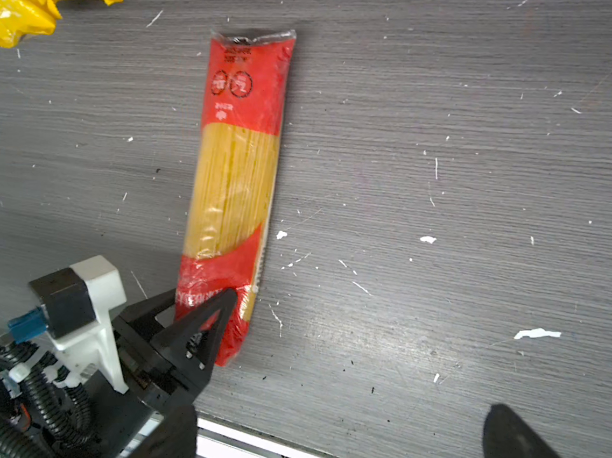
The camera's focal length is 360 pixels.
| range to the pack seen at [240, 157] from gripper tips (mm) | 250 |
